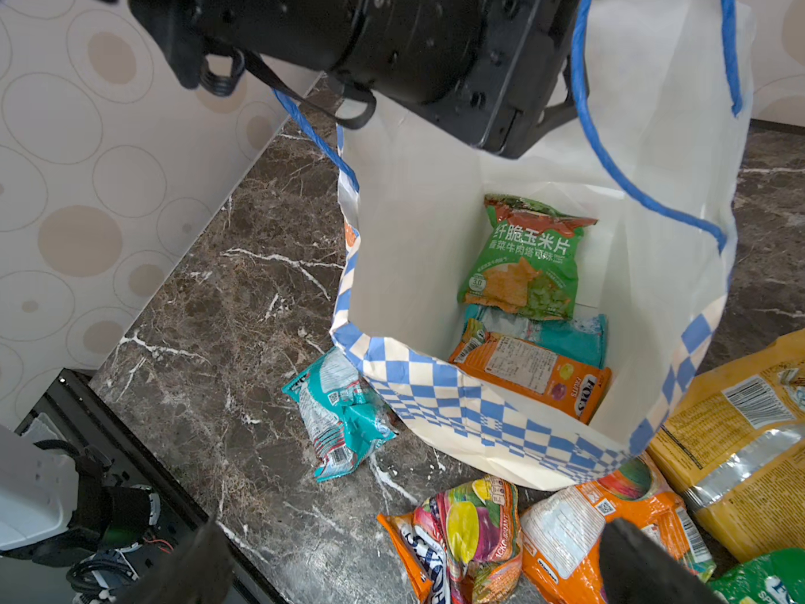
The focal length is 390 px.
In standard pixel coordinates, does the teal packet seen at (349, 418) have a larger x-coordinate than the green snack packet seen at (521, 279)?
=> no
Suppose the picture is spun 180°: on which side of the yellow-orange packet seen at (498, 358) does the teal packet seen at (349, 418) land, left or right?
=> right
